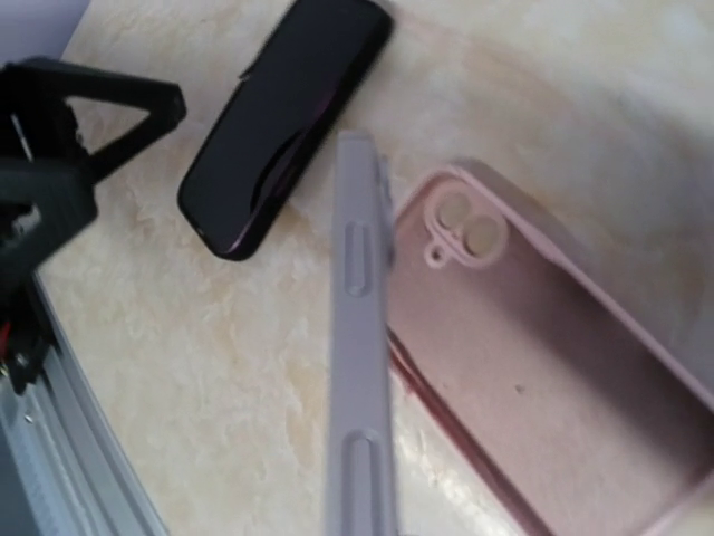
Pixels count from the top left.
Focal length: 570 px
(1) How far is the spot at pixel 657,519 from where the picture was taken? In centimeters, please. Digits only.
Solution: 15.7
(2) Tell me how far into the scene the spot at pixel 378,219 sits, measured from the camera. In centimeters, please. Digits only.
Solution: 9.6
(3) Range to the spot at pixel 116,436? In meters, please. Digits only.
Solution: 0.341
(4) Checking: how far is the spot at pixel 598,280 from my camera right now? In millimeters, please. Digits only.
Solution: 186
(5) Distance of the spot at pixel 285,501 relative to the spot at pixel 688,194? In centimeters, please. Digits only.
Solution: 20.8
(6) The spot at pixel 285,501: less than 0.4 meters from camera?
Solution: Yes
